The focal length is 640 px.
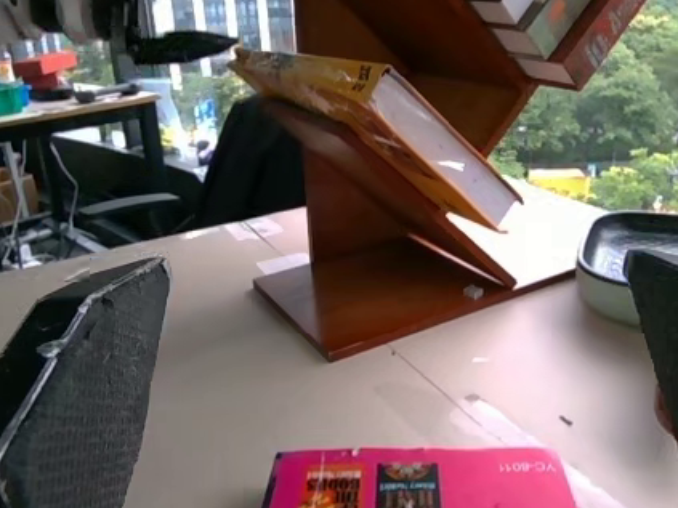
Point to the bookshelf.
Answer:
[379,255]

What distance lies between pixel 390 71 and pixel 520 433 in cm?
22.1

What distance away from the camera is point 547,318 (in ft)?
1.649

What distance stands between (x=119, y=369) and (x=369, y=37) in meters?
0.512

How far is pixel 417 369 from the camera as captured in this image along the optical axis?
0.449 meters

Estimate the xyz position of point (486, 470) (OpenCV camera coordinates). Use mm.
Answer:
(70, 103, 310)

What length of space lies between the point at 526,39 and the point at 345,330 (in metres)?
0.247

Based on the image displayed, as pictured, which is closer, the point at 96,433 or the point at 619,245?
the point at 96,433

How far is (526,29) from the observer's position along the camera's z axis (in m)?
0.402

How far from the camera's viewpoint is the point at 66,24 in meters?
0.414

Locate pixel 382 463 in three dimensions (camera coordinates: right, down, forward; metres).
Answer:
(0.021, 0.102, 0.317)

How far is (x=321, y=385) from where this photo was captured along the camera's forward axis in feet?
1.437

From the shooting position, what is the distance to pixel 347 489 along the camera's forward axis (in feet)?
0.993

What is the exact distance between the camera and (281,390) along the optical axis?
43.7 cm

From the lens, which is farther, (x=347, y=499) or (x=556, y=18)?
(x=556, y=18)

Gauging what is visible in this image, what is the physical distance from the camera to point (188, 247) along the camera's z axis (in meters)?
0.689

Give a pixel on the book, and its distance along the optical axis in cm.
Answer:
(387, 127), 35.5 cm

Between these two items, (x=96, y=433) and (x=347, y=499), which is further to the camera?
(x=347, y=499)

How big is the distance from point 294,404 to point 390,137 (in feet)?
0.604
